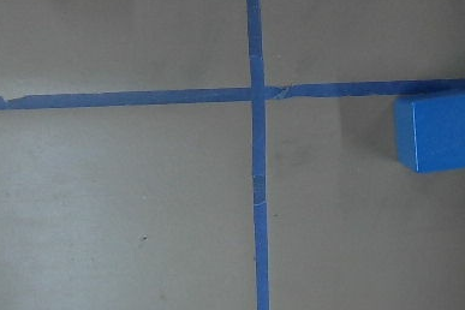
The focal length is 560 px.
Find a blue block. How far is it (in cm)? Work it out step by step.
Location: (442, 130)
Edge pixels: (439, 95), (445, 171)
Span in the image = √((445 − 439)² + (171 − 95)²) = 76 px
Real span ≈ 5.2 cm
Depth = focal length × real span ÷ span in the image = 560 × 5.2 ÷ 76 = 38.3 cm
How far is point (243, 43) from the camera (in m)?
0.406
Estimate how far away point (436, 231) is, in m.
0.445
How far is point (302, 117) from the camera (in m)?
0.421
